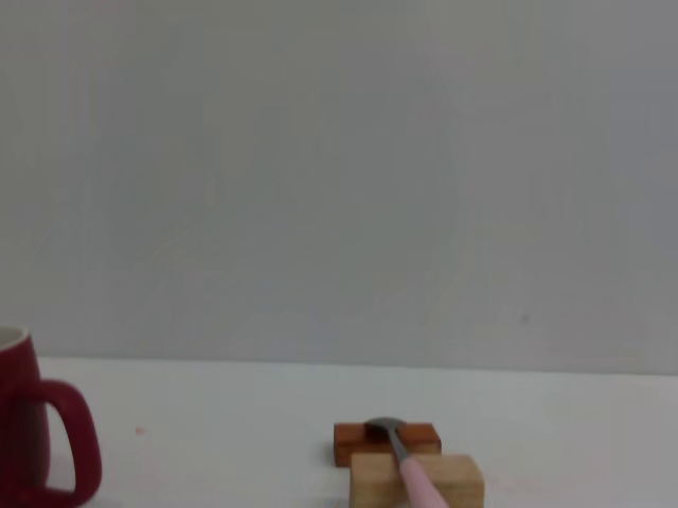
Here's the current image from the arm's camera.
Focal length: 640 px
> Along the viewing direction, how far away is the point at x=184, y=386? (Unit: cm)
50.1 cm.
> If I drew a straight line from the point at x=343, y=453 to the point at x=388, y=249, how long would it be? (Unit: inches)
8.6 in.
